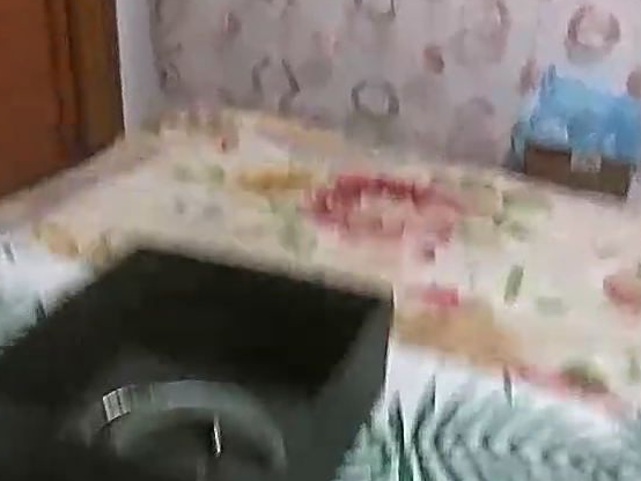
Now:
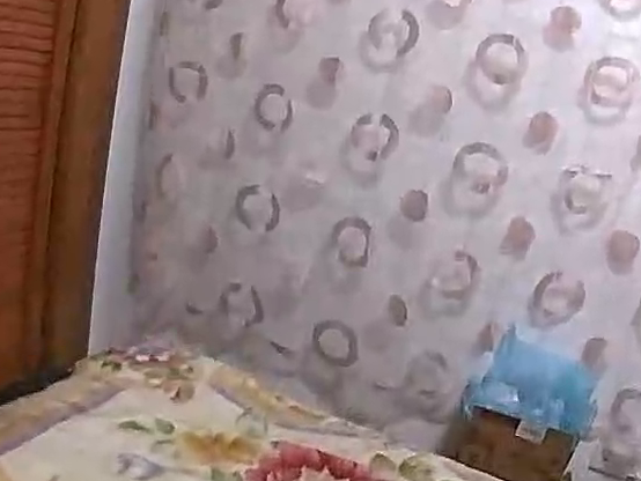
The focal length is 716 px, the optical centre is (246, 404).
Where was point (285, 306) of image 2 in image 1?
[319, 75]
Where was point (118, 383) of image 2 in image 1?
[161, 143]
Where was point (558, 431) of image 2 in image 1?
[613, 160]
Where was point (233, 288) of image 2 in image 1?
[263, 64]
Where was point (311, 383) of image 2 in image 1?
[357, 137]
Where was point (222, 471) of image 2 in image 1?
[280, 203]
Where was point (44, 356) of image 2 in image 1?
[81, 146]
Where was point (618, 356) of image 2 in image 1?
out of view
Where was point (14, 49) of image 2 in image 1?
out of view
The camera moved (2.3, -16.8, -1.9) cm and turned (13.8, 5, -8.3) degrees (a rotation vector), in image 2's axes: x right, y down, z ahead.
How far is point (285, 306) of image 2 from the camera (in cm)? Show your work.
Match in image 1: (319, 75)
Lens distortion: too large to triangulate
Estimated depth: about 224.8 cm
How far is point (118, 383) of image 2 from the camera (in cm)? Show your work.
Match in image 1: (161, 143)
Lens distortion: too large to triangulate
Estimated depth: about 143.7 cm
